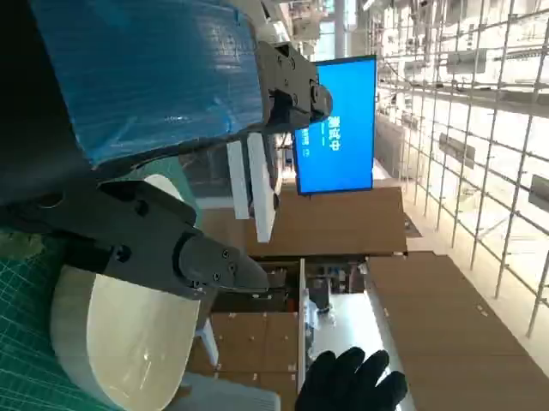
Prompt: Which one is more in the foreground, the spot at (346, 156) or the spot at (71, 288)?
Response: the spot at (71, 288)

Prompt: Which one is more in the foreground, the spot at (171, 359) or the spot at (39, 387)?
Response: the spot at (39, 387)

Prompt: Which one is more in the foreground, the spot at (86, 338) or the spot at (188, 305)?
Response: the spot at (86, 338)

Prompt: What's the distance to the spot at (174, 347) from the camera position? Report lengths in m. Round it.
Response: approximately 0.43 m

Prompt: How far apart, point to point, are the spot at (174, 347) and the spot at (188, 305)? Report lengths in m. Round it.
Response: approximately 0.05 m

